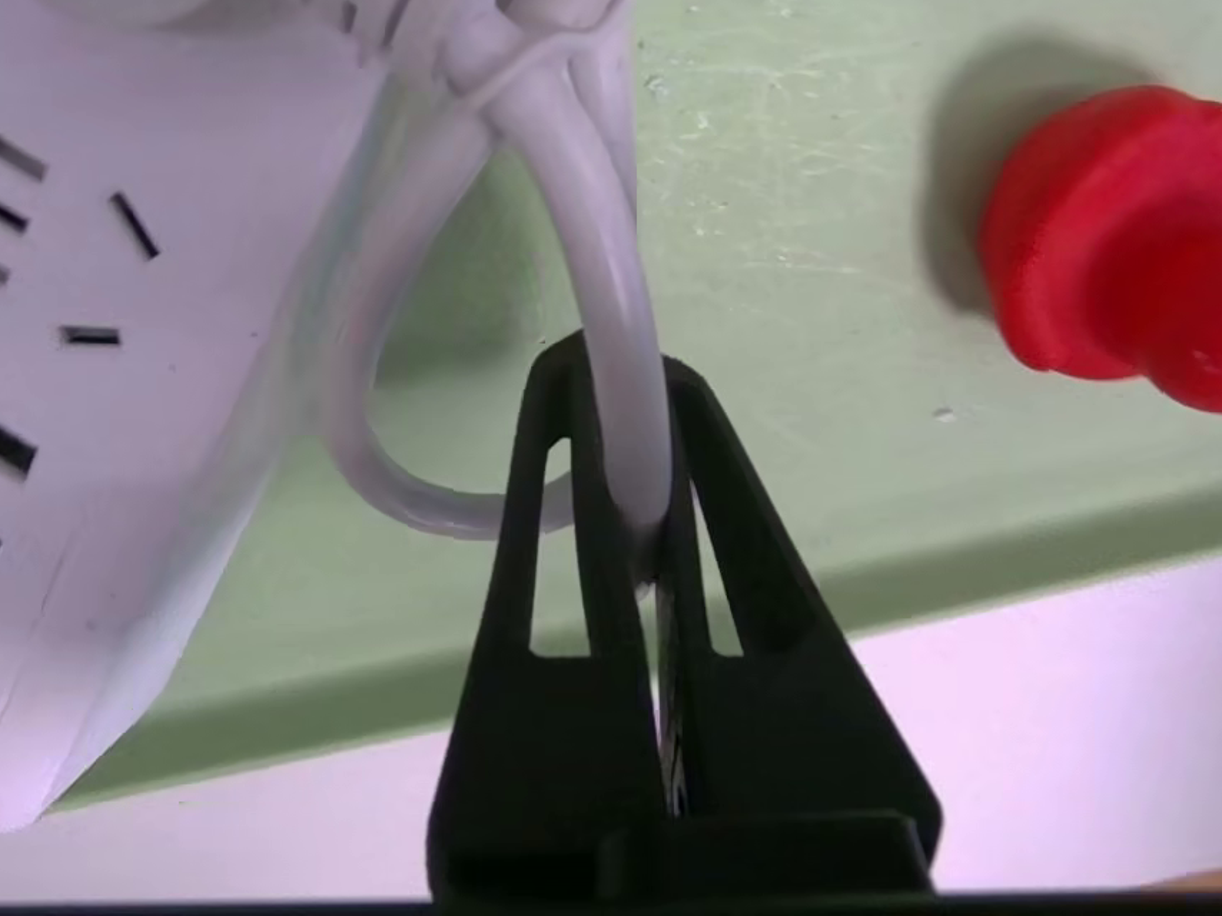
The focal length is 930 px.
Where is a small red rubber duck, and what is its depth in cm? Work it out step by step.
Location: (1152, 288)
Endpoints: (1141, 374), (1208, 102)
Size in pixels = √((1208 - 1141)² + (374 - 102)²) = 280 px
True size ≈ 3.9 cm
Depth = focal length · true size / size in pixels = 930 · 3.9 / 280 = 13.0 cm
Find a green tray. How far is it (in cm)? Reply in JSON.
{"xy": [879, 19], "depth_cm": 13.4}
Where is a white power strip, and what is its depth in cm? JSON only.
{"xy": [33, 424], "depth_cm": 10.6}
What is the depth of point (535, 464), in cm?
11.2
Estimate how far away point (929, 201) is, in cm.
14.9
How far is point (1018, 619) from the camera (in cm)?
20.3
